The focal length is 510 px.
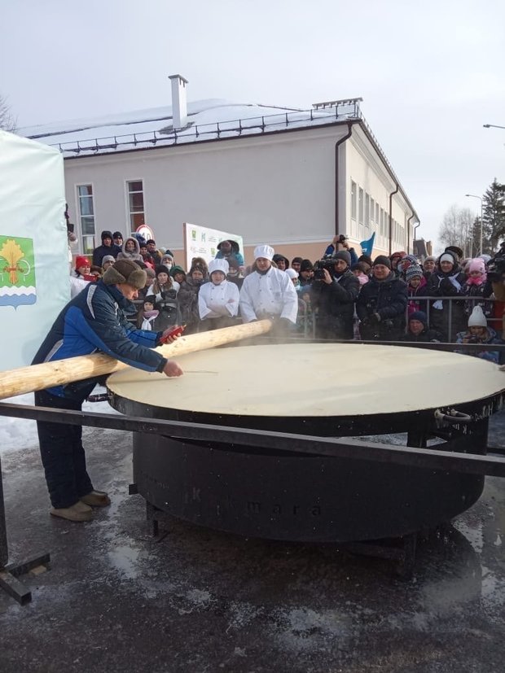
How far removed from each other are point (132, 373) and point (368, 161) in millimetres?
21297

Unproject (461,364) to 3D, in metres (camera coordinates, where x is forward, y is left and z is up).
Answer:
(3.45, -1.40, -0.19)

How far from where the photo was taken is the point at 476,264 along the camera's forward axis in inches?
274

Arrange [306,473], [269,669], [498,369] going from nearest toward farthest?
[269,669], [306,473], [498,369]

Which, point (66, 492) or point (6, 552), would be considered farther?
point (66, 492)

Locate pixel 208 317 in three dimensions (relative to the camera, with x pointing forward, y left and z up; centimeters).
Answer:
(648, 55, 24)

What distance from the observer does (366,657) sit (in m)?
2.09

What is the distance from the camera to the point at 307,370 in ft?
10.8

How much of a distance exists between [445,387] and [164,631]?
5.88ft

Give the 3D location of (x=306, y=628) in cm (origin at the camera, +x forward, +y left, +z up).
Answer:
(227, -24, -129)

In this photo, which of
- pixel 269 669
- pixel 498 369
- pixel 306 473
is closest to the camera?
pixel 269 669

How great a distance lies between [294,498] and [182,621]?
74cm

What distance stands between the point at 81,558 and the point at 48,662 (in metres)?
0.83

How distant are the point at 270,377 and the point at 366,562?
1145 mm

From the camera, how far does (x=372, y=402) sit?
241cm

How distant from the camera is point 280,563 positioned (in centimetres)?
281

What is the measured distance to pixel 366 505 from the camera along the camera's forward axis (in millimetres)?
2463

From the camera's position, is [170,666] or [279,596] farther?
[279,596]

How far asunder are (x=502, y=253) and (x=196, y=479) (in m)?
4.00

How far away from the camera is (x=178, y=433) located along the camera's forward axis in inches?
80.0

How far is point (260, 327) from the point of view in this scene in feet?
16.8

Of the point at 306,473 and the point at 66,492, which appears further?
the point at 66,492

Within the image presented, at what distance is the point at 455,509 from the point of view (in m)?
2.68
